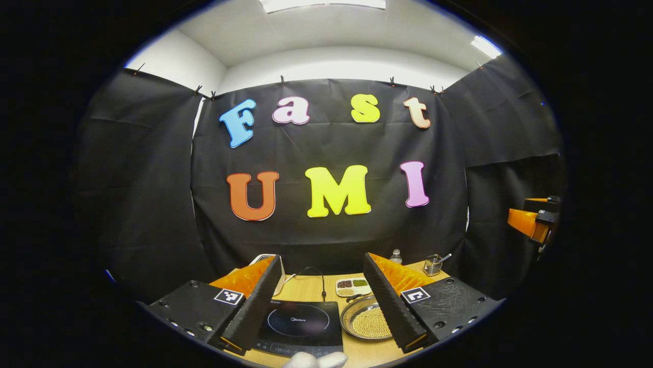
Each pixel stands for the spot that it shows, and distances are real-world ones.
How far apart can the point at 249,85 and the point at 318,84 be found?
0.538m

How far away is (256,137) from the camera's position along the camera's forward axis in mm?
826

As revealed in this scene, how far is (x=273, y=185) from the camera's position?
81.2 centimetres

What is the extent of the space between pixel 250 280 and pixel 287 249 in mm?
775

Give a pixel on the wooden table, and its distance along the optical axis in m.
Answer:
[311,289], 0.588 m

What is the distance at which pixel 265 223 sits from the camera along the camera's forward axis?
793 mm

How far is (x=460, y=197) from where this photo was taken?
736 mm

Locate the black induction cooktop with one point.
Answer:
[301, 323]

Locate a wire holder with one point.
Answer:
[432,264]

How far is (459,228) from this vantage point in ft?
2.317

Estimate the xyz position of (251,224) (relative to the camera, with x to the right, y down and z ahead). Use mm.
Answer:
(-391, 225, 787)

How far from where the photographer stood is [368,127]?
86.2 centimetres

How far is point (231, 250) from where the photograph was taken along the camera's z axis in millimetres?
764

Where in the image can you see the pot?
(368,321)

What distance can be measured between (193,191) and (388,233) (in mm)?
1198

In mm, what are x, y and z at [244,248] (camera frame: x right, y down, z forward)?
(-452, 387, 771)

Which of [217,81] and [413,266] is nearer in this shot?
[413,266]

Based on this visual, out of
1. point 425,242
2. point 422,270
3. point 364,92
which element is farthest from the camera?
point 364,92

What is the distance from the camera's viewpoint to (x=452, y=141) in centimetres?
80.7

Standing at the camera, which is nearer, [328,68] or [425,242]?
[425,242]

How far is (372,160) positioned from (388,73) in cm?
93.5
